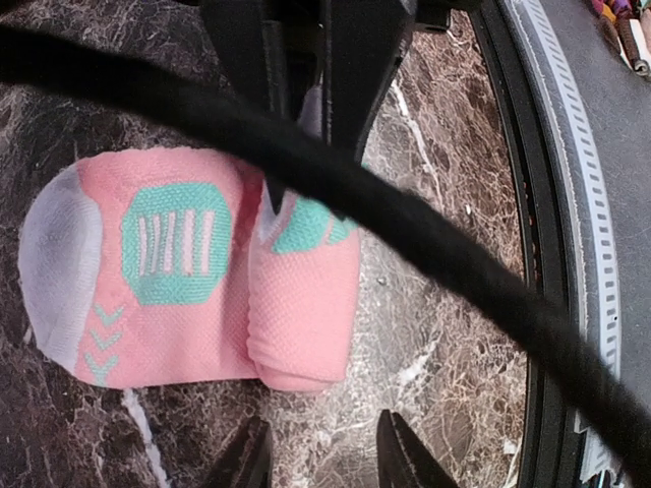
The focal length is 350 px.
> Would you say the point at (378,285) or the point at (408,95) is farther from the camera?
point at (408,95)
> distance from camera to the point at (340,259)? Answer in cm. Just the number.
11.5
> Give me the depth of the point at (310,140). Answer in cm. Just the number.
10.3
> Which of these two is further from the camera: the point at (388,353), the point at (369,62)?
point at (388,353)
